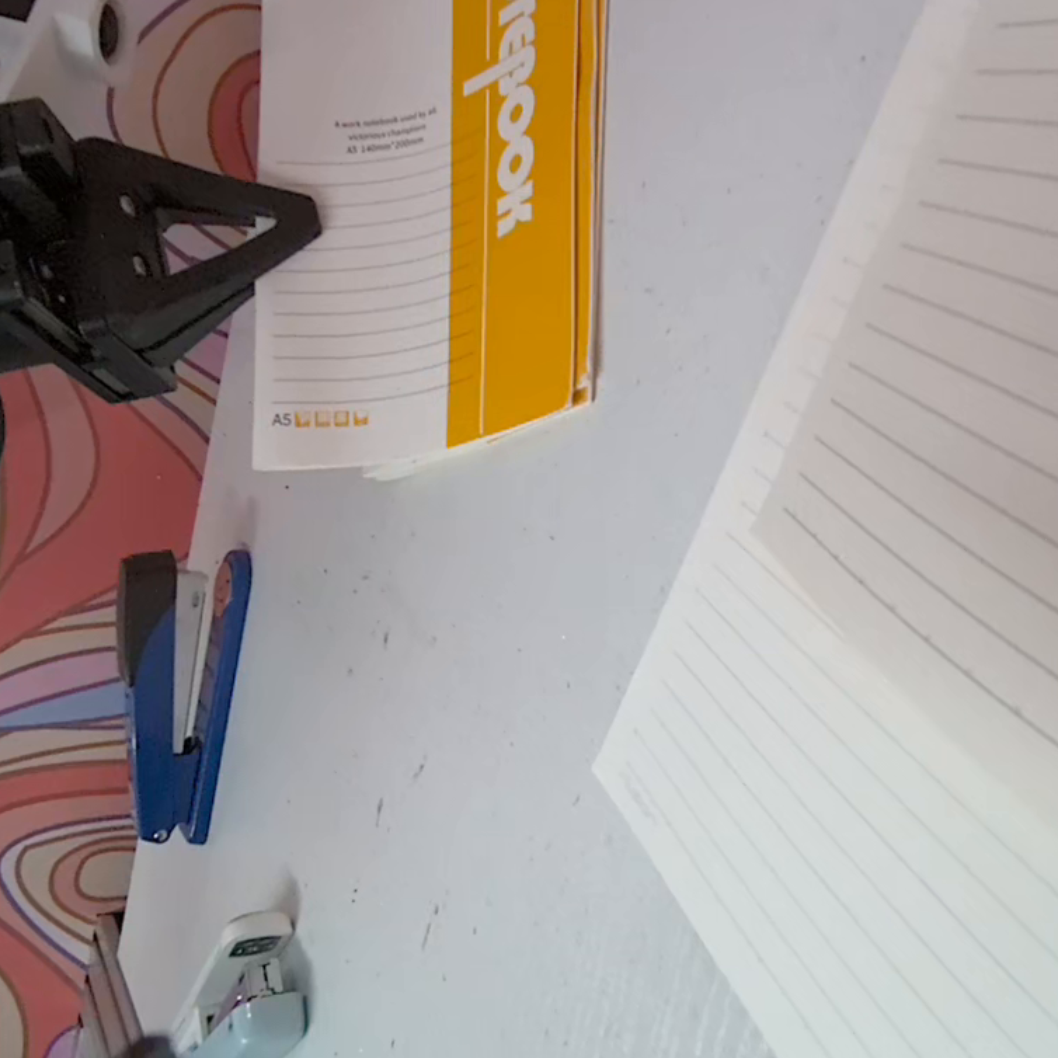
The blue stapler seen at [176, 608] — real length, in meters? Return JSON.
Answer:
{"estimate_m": 0.14}
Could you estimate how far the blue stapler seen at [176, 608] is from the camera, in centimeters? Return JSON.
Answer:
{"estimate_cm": 50}
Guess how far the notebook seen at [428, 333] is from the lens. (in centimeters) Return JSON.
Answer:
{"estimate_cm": 36}
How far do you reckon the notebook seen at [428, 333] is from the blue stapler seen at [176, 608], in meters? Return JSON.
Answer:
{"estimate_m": 0.25}
